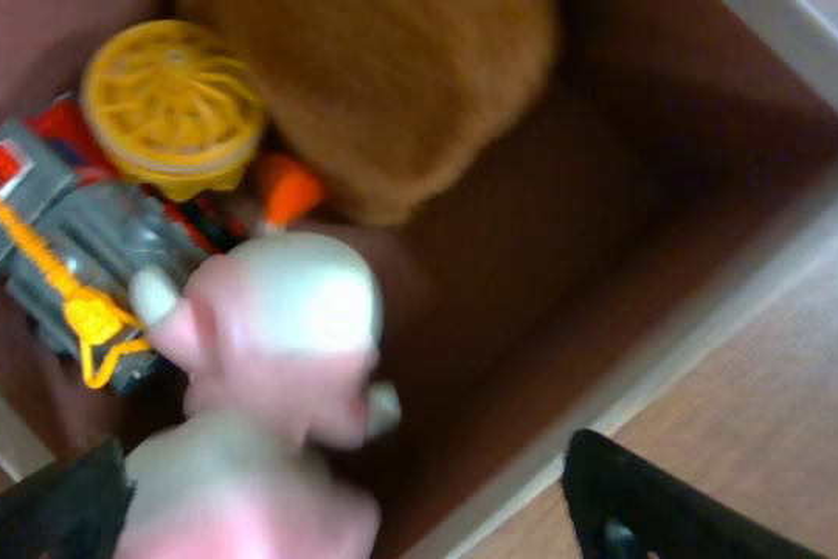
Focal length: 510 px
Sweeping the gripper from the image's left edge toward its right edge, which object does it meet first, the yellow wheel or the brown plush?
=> the yellow wheel
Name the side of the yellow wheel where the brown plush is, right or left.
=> right
